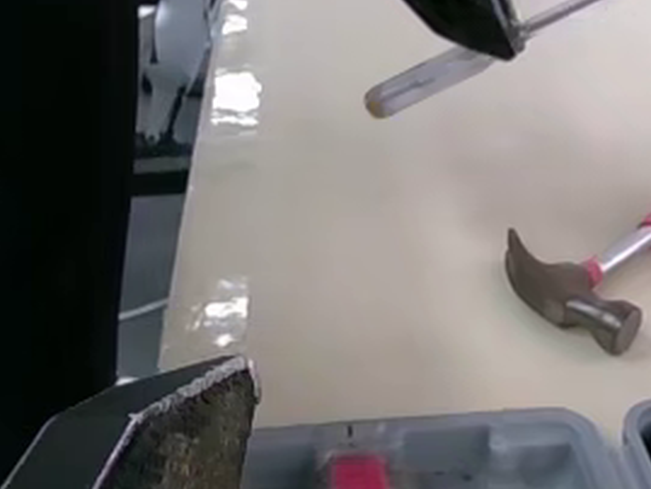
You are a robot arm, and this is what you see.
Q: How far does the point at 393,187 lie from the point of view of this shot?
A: about 45.0 cm
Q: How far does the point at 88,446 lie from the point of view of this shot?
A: about 7.3 cm
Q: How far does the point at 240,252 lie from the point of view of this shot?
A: about 41.0 cm
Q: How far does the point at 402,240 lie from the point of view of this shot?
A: about 41.1 cm
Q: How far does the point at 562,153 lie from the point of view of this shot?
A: about 47.2 cm
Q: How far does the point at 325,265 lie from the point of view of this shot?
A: about 39.8 cm
